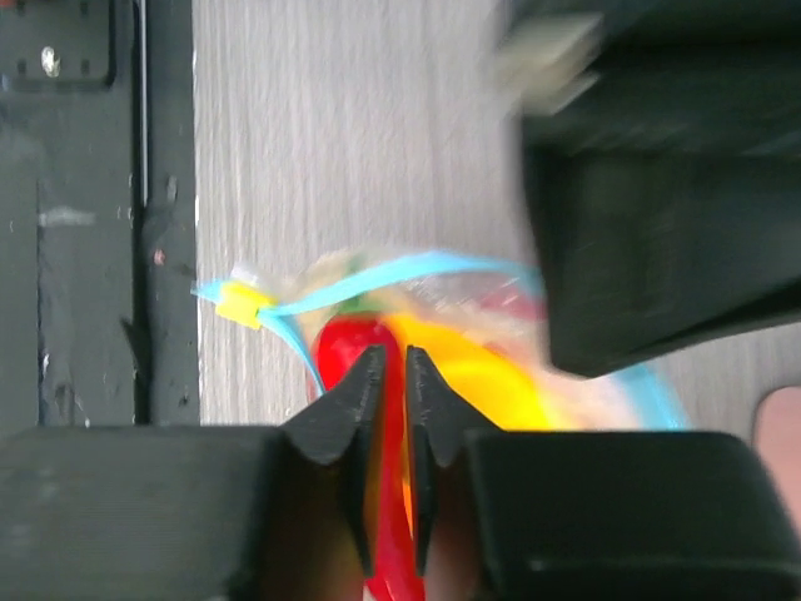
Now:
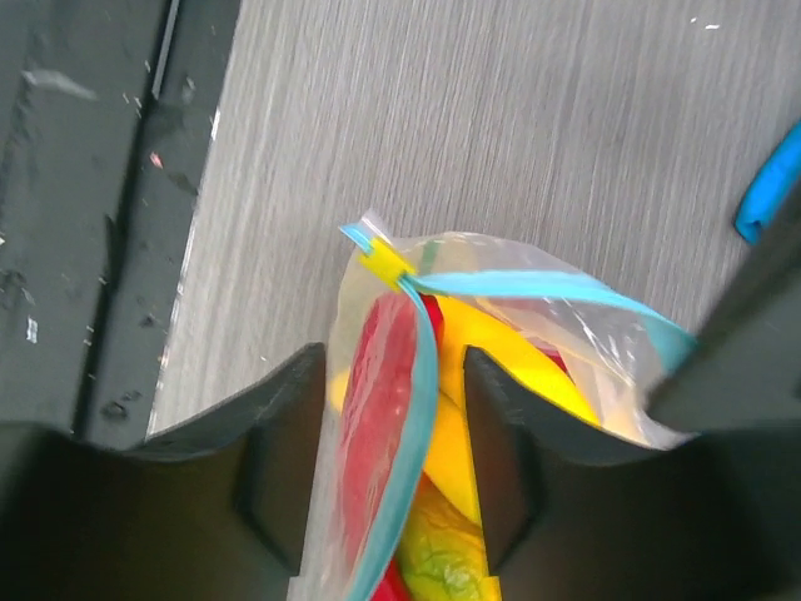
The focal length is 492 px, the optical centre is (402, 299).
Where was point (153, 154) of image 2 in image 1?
[157, 253]
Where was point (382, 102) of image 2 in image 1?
[338, 146]
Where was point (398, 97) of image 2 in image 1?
[352, 137]
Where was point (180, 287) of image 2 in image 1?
[201, 363]
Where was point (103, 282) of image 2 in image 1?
[134, 375]
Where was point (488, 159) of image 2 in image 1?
[455, 168]
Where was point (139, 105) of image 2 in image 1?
[132, 214]
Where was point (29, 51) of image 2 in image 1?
[38, 199]
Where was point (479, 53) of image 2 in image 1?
[419, 71]
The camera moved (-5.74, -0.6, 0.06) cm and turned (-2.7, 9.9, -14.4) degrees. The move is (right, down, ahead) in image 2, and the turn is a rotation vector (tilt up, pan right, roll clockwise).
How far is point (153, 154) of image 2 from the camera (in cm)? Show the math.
Match in image 1: (157, 253)
Lens distortion: small
Without the rotation = (157, 253) rotated by (2.7, -9.9, 14.4) degrees = (63, 145)
Parallax in x = 63 - 153 = -90 px
Pixels from centre = 63 - 402 = -339 px
Depth = (focal length × move right - pixels from centre × move ahead) / parallax = (492 × (-5.74) - (-339) × 0.06) / (-90) = (-2824.08 - (-20.34)) / (-90) = -2803.74 / (-90) = 31.2 cm
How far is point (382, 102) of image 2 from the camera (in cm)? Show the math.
Match in image 1: (338, 146)
Lens distortion: small
Without the rotation = (338, 146) rotated by (2.7, -9.9, 14.4) degrees = (294, 92)
Parallax in x = 294 - 382 = -88 px
Pixels from centre = 294 - 402 = -108 px
Depth = (focal length × move right - pixels from centre × move ahead) / parallax = (492 × (-5.74) - (-108) × 0.06) / (-88) = (-2824.08 - (-6.48)) / (-88) = -2817.6 / (-88) = 32.0 cm
